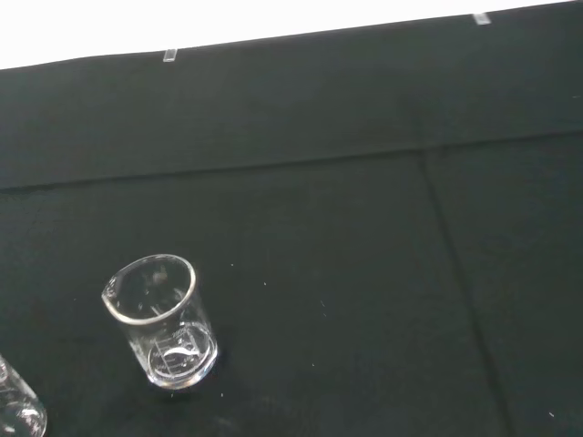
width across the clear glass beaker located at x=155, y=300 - 60 mm
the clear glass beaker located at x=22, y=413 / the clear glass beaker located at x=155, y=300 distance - 130 mm
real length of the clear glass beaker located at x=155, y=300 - 111 mm
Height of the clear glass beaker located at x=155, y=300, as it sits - 96 mm
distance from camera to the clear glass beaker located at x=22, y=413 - 434 mm
